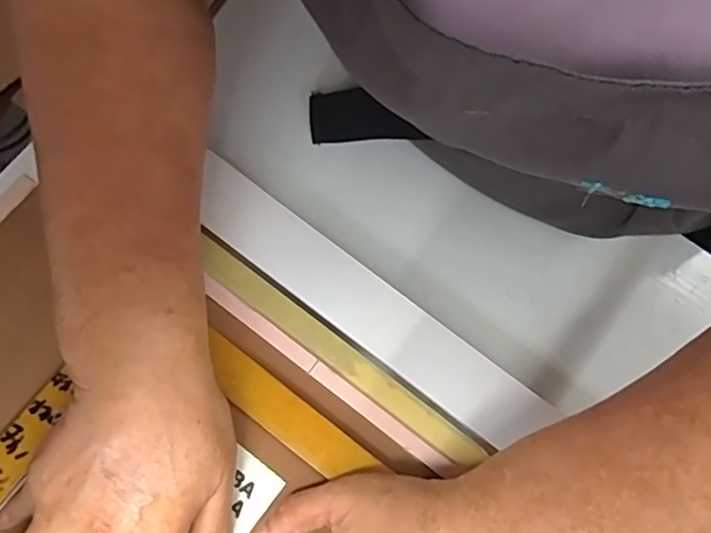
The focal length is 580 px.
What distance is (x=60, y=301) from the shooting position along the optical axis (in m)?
0.265

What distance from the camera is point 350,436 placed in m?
0.313

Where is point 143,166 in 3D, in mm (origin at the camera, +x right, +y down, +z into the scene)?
(-98, -45, 276)

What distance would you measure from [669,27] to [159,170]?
212mm

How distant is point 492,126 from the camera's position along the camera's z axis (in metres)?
0.240

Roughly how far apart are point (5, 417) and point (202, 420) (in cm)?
13.3

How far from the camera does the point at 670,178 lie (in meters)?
0.221

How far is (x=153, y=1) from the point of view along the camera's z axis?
285mm

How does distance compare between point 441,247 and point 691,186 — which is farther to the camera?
point 441,247

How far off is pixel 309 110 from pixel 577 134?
0.730ft

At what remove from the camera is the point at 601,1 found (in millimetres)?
196

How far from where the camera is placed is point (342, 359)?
333 mm

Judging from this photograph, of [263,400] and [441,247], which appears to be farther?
[441,247]

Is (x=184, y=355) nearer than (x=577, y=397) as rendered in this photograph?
Yes

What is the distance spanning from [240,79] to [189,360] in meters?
0.213

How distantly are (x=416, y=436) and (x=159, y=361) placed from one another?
0.474 feet

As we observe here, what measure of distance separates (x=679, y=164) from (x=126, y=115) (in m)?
0.231

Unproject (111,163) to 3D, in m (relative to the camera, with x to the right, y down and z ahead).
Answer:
(-0.111, -0.046, 0.270)

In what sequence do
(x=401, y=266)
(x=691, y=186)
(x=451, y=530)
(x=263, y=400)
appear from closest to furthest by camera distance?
(x=691, y=186), (x=451, y=530), (x=263, y=400), (x=401, y=266)

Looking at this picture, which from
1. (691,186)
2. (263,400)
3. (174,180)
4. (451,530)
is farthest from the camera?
(263,400)

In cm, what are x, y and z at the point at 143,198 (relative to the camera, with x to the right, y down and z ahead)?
(-9.7, -3.0, 27.1)

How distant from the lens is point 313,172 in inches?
15.46

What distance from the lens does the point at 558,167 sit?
0.249 metres
